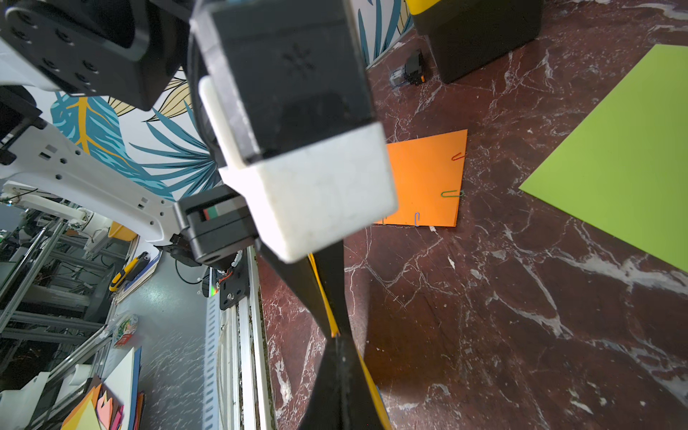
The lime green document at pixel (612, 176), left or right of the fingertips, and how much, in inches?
10.9 to the right
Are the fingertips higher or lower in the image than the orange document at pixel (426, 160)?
Lower.
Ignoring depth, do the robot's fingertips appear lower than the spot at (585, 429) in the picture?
No.
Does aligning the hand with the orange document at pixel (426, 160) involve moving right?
Yes.
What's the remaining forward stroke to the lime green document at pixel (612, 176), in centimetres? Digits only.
17.3
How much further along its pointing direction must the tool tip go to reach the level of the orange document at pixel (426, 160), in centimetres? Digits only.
30.6
